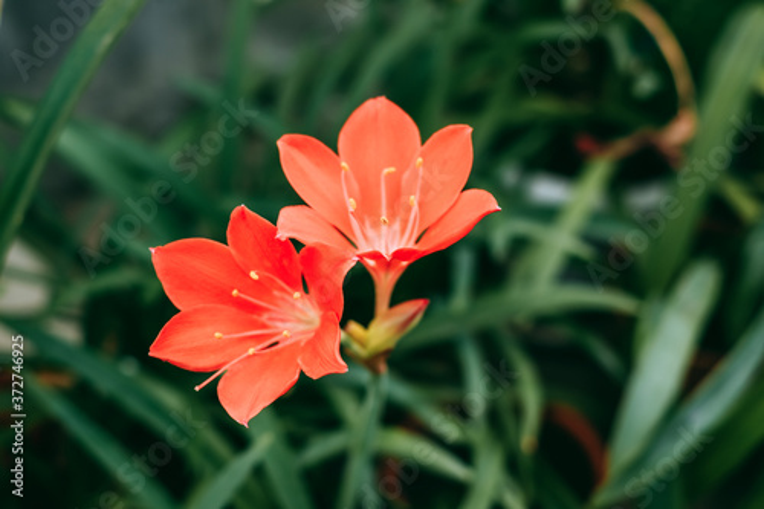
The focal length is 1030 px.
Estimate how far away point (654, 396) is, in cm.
49.3
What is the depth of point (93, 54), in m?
0.39
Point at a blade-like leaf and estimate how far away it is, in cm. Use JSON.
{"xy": [663, 363], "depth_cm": 50.1}
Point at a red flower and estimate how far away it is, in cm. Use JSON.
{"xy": [382, 190], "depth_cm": 34.5}
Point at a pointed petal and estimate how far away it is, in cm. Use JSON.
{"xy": [202, 340], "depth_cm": 33.1}
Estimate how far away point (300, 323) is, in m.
0.35
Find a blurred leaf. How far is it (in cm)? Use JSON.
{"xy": [515, 309], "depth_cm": 51.0}
